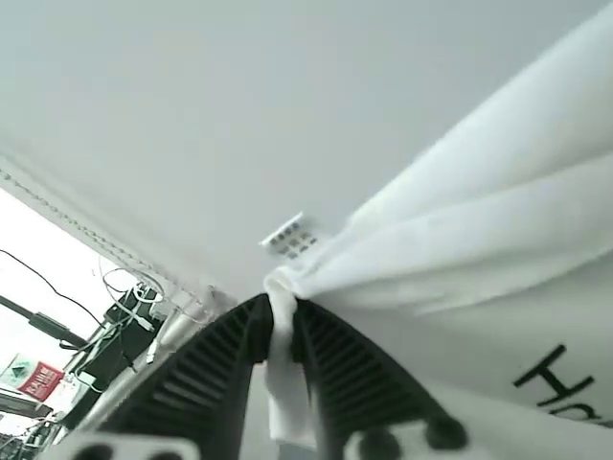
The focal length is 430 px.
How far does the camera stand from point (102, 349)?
810mm

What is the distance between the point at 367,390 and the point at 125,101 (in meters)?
0.407

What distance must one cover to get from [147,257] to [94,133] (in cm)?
17.3

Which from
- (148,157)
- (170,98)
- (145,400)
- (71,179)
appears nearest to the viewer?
(145,400)

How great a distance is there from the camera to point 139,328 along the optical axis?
81.8 cm

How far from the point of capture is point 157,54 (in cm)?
37.2

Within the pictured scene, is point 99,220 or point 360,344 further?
point 99,220

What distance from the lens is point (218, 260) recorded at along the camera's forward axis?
517 millimetres

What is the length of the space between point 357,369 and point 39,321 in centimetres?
92.5

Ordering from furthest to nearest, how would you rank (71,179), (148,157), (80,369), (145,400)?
(80,369) > (71,179) > (148,157) > (145,400)

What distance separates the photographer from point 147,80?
1.291ft

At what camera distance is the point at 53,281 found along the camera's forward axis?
2.921 ft

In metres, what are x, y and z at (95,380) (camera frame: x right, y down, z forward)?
(-0.386, 0.276, 0.800)

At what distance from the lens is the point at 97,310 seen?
0.917m

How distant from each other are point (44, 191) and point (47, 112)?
0.108 m

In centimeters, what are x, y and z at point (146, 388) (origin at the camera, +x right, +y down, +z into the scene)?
(-3.2, 3.2, 8.8)

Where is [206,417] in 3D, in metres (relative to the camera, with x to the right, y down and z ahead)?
(-0.019, 0.037, 0.085)

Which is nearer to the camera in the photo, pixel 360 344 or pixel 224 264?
pixel 360 344

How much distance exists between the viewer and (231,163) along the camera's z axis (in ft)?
1.362

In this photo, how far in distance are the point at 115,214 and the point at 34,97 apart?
151 mm

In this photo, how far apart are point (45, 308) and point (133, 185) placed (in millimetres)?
550

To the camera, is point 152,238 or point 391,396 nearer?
point 391,396

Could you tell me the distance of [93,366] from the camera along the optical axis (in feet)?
2.622
